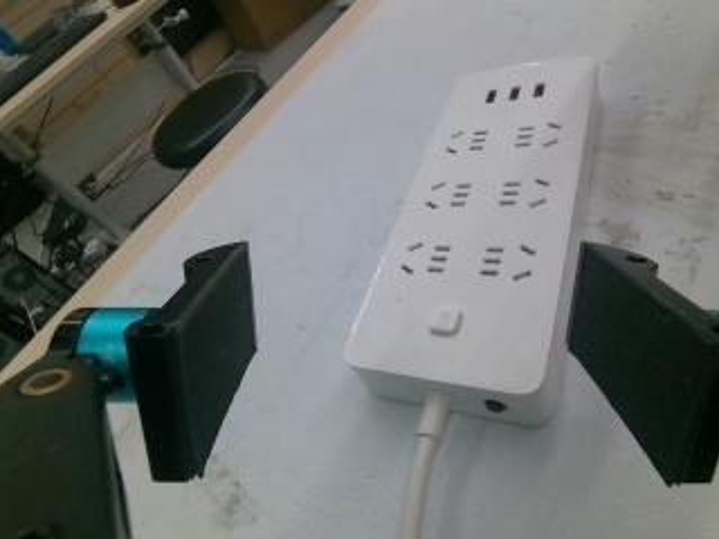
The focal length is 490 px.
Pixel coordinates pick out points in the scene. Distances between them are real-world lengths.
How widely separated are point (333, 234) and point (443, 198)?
3.51 inches

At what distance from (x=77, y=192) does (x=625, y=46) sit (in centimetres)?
163.7

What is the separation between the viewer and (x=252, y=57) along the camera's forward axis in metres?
2.523

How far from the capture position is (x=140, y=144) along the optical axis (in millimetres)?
2336

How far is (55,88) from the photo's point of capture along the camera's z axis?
3.805 feet

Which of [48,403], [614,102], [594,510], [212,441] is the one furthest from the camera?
[614,102]

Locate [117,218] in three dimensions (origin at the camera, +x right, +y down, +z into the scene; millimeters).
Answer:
(-955, -200, 1931)

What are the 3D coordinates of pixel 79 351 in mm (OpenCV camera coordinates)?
(-47, 14, 81)

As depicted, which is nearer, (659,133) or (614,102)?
(659,133)

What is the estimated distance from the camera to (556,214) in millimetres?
218

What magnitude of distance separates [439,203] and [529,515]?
0.147 metres

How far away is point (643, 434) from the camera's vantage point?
0.083 meters

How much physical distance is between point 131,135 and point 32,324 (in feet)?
2.537

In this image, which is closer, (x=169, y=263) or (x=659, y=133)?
(x=659, y=133)

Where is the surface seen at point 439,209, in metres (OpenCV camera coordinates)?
(0.041, -0.030, 0.248)

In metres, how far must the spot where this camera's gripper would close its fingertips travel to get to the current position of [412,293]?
0.110

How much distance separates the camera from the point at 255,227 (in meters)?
0.357

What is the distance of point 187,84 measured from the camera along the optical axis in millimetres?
1794

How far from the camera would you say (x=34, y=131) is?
5.205 ft

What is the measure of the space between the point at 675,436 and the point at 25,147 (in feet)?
5.802

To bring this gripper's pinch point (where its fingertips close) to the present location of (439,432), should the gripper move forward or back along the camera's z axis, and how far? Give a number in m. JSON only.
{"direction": "forward", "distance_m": 0.080}

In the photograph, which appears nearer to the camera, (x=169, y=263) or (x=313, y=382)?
(x=313, y=382)

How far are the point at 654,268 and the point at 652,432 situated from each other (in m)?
0.032

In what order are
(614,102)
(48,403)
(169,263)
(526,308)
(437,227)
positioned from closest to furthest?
(48,403) → (526,308) → (437,227) → (614,102) → (169,263)

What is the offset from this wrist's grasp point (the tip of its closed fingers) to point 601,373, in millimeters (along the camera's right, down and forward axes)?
(36, 15, -16)

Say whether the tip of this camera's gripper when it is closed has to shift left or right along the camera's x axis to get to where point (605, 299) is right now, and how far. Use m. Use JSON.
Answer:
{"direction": "right", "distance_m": 0.036}

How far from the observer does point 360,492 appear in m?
0.204
